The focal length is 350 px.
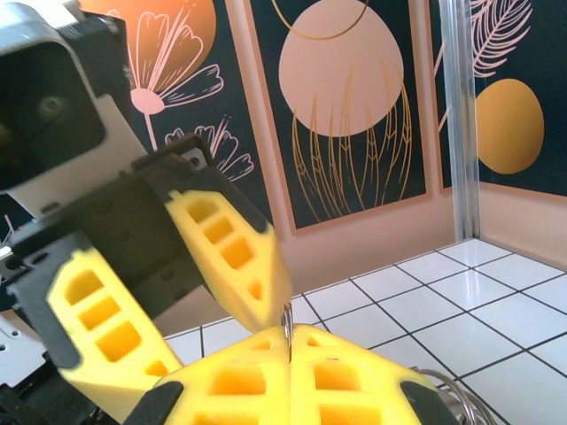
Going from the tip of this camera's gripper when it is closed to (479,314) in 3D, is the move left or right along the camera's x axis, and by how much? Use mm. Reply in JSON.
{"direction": "right", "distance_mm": 290}

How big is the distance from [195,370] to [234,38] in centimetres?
63.8

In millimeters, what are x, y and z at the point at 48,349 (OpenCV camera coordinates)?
(-67, 38, 99)

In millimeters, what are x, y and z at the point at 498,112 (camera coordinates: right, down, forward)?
(414, -201, 668)

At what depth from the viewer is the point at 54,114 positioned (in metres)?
0.112

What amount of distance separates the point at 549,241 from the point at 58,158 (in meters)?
0.763

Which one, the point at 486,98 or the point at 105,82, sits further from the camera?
the point at 486,98

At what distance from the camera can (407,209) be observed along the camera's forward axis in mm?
769

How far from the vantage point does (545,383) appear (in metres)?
0.385

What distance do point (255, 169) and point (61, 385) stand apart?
44.7cm

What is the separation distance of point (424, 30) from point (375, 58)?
0.120 m

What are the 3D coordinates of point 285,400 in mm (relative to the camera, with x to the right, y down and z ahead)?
(0, 31, 59)

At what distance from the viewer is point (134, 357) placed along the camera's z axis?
9.8 cm

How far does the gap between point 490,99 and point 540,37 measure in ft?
0.436

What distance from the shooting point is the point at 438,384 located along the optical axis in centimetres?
40.9

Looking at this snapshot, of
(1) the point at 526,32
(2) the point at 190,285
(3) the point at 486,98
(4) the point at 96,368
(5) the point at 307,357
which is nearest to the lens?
(5) the point at 307,357

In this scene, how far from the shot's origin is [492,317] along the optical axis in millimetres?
505

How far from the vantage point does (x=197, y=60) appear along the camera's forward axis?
597mm

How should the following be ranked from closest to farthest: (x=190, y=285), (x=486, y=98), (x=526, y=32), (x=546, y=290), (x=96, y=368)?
1. (x=96, y=368)
2. (x=190, y=285)
3. (x=546, y=290)
4. (x=526, y=32)
5. (x=486, y=98)

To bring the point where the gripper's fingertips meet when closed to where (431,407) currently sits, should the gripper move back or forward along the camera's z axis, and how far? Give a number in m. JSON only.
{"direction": "back", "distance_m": 0.037}

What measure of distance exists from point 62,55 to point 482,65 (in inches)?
30.36

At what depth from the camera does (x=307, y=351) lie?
75mm

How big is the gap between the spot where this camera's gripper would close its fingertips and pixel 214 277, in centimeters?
4.3

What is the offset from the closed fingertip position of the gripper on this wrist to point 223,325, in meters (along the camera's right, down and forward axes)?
(-0.110, 0.163, 0.540)

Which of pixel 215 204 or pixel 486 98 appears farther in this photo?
pixel 486 98

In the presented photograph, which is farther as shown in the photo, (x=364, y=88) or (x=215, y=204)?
(x=364, y=88)

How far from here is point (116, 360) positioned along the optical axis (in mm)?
102
